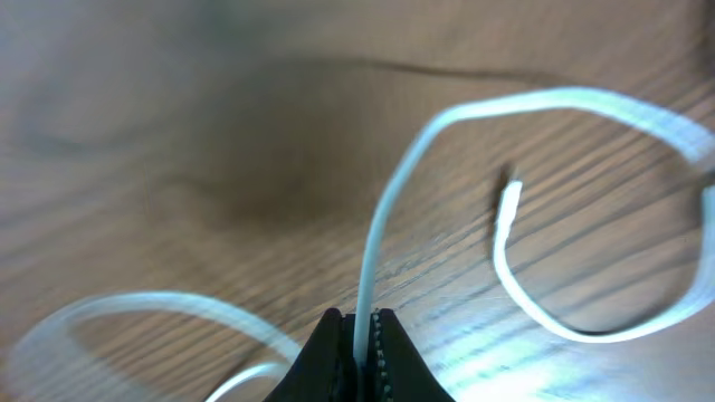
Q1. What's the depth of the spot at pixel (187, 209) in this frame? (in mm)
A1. Approximately 175 millimeters

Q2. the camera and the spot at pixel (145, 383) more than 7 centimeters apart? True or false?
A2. True

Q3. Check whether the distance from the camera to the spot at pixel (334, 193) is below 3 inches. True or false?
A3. False

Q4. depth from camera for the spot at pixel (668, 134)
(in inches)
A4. Approximately 6.4 inches

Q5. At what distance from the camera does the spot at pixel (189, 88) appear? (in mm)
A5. Approximately 177 millimeters

